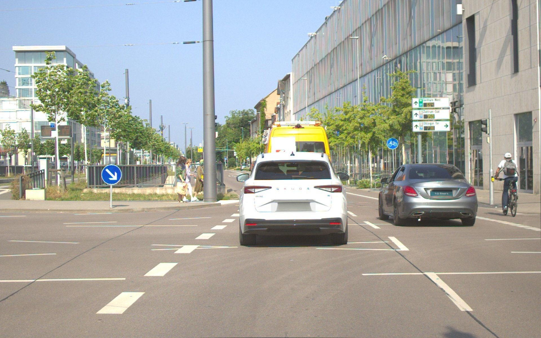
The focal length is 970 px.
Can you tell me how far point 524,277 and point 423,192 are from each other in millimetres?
8644

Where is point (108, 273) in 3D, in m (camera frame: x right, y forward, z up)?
(-2.08, 12.53, -1.39)

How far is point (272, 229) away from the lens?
597 inches

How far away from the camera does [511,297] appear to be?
1025 cm

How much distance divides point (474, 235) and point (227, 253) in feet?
18.5

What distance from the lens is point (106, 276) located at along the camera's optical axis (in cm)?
1237

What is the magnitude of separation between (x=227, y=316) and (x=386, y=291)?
2.28 m

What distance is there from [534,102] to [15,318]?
36.4m

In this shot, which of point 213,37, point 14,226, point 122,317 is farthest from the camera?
point 213,37

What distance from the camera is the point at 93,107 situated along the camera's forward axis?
167 feet

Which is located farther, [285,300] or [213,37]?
[213,37]

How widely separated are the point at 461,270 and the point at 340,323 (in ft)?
13.9

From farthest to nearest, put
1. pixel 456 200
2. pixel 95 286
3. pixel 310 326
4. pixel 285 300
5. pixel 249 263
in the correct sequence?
pixel 456 200
pixel 249 263
pixel 95 286
pixel 285 300
pixel 310 326

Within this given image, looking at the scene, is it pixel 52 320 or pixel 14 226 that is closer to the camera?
pixel 52 320

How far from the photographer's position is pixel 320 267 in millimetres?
12991

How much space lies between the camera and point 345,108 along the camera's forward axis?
72253 millimetres

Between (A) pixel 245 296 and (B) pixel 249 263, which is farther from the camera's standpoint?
(B) pixel 249 263

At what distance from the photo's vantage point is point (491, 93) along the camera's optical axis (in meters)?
48.8

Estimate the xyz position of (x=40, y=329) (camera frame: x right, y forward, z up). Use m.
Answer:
(-2.01, 8.48, -1.43)

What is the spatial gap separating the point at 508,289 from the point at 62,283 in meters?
5.22

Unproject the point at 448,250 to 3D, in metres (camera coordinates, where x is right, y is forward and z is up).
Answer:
(2.86, 15.36, -1.34)

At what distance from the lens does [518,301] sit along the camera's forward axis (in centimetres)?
1007

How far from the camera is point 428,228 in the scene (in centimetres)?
2052
